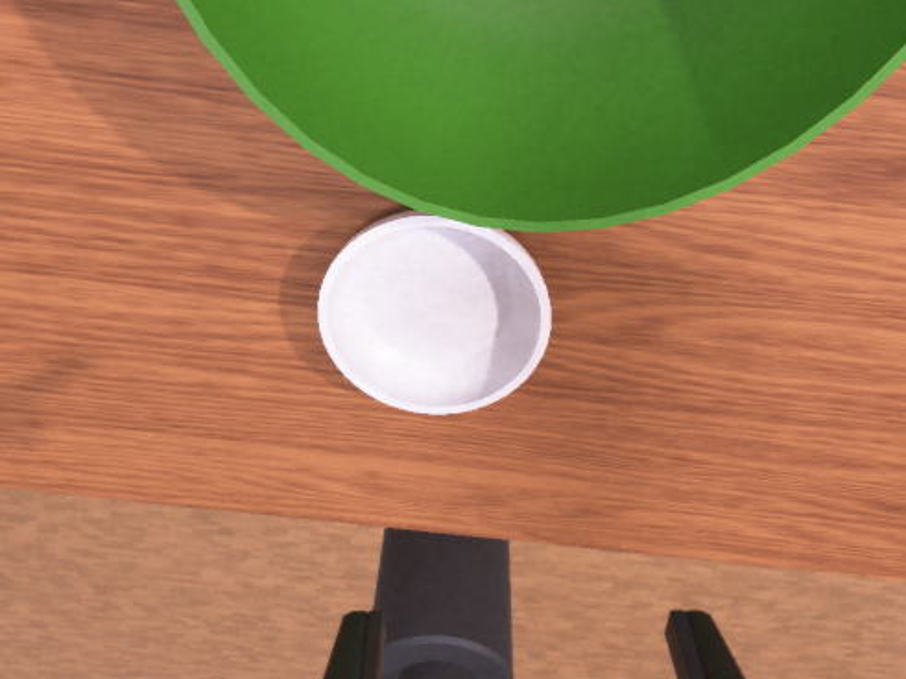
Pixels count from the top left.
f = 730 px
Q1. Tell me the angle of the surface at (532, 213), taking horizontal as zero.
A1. 78°.

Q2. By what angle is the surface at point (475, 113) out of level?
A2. 59°.

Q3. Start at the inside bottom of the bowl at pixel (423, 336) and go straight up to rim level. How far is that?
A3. 1.7 cm.

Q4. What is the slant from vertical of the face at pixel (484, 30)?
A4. 51°.

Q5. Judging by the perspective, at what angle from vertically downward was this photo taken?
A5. 34°.

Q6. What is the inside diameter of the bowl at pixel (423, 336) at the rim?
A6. 8.1 cm.

